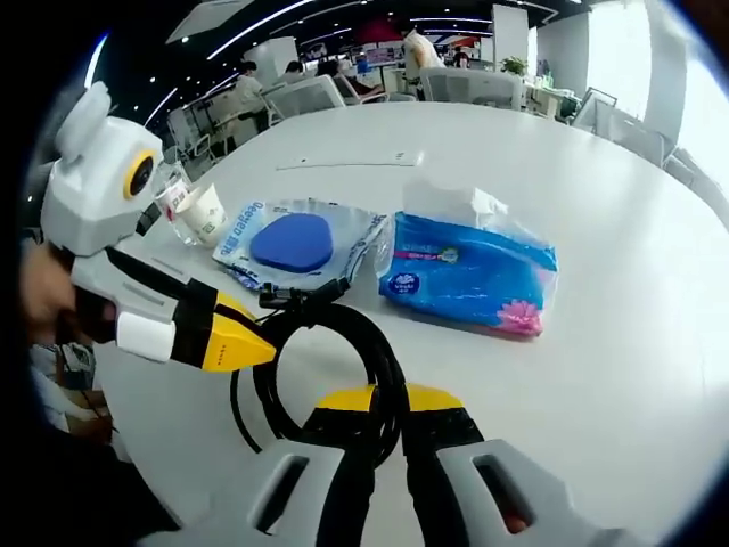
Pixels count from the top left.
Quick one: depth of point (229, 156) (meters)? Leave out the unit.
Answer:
0.675
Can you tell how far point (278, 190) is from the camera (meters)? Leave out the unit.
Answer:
0.377
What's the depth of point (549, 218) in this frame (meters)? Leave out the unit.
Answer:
0.255
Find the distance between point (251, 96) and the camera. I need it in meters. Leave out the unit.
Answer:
2.133
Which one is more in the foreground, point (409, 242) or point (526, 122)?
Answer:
point (409, 242)
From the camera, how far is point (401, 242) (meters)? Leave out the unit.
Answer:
0.198
